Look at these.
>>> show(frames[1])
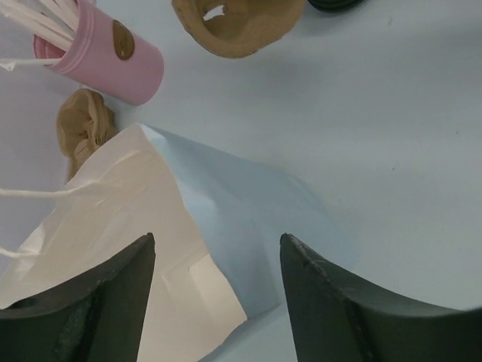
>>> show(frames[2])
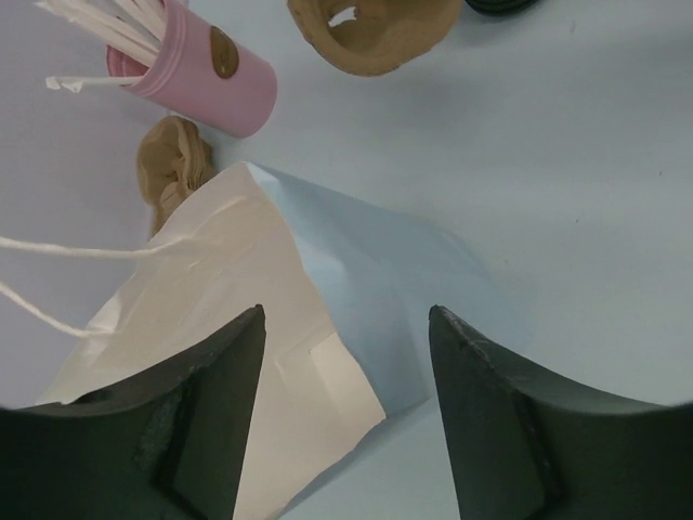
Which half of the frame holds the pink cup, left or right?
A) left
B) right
A)
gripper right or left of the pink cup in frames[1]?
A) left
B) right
B)
